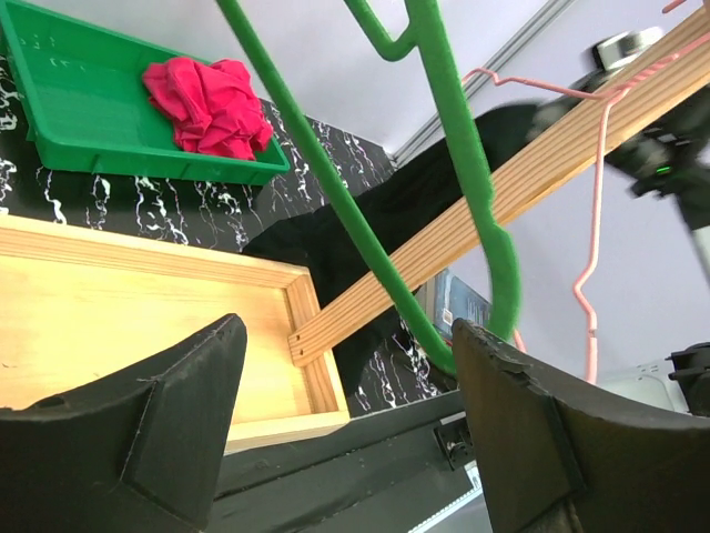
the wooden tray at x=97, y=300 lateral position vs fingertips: Left 28.3 cm
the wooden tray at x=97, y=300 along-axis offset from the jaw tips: 19.5 cm
